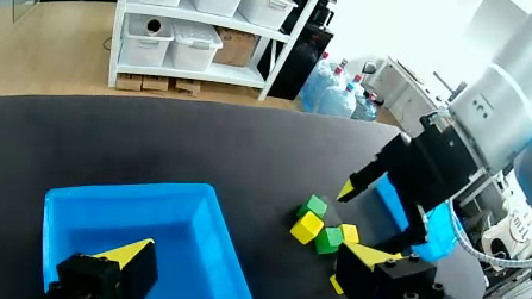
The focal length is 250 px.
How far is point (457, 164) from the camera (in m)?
0.188
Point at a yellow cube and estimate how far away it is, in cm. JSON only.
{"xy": [310, 224], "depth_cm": 32.4}
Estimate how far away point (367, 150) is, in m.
0.593
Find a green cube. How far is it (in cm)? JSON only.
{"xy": [327, 240], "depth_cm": 32.0}
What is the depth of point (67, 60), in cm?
137.2
